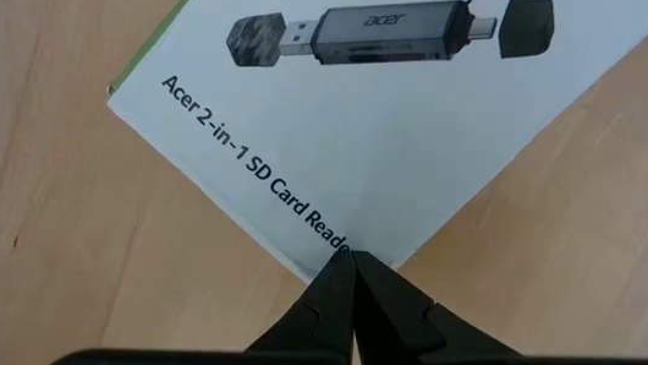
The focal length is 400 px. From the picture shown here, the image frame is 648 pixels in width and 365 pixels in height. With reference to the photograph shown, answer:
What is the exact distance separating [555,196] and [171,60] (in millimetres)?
109

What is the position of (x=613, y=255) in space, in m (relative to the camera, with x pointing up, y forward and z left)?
(-0.021, 0.116, -0.082)

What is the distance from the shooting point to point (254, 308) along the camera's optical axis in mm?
120

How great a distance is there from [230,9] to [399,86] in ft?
0.14

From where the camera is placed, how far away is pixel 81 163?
11.6 centimetres

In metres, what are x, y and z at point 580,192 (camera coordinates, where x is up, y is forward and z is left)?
(-0.003, 0.114, -0.071)

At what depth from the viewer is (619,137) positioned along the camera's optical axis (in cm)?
11.2

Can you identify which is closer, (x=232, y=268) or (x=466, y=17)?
(x=466, y=17)

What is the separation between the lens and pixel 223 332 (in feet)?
0.40

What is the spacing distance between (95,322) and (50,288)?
0.060 ft

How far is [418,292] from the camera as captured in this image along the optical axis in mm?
77

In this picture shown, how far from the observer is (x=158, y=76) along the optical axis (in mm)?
95

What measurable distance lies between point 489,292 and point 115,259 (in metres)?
0.11

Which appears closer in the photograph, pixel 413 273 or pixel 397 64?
pixel 397 64

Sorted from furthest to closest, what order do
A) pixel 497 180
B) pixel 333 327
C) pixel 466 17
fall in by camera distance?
pixel 497 180 → pixel 466 17 → pixel 333 327

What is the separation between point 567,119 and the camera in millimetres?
112

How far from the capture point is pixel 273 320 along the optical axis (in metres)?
0.12

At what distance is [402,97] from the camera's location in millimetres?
94

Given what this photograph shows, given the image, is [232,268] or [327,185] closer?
[327,185]

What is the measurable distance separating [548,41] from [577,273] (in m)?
0.07

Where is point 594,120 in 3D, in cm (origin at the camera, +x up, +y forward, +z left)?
(1.7, 11.1, -7.3)

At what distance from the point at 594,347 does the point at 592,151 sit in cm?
5.8

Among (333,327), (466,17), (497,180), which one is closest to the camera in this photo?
(333,327)
